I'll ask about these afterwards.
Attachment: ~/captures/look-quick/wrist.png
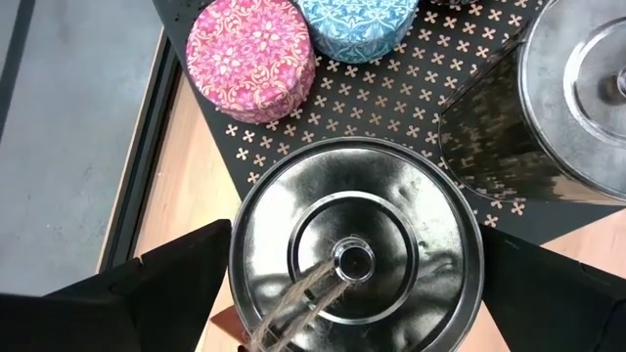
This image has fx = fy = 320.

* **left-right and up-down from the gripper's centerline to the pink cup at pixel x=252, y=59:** Left 41 mm, then up 58 mm.
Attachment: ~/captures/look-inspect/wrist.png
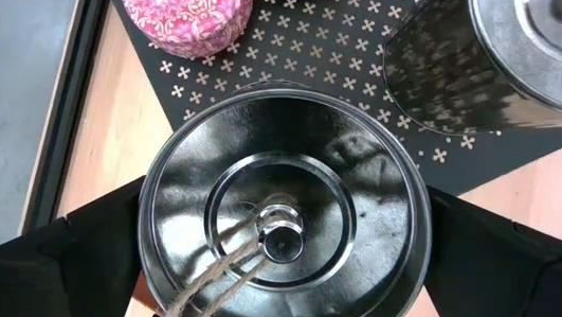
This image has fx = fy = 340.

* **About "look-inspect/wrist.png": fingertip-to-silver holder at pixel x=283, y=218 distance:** 29 mm.
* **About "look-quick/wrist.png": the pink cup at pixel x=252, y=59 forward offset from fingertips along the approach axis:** 65 mm.
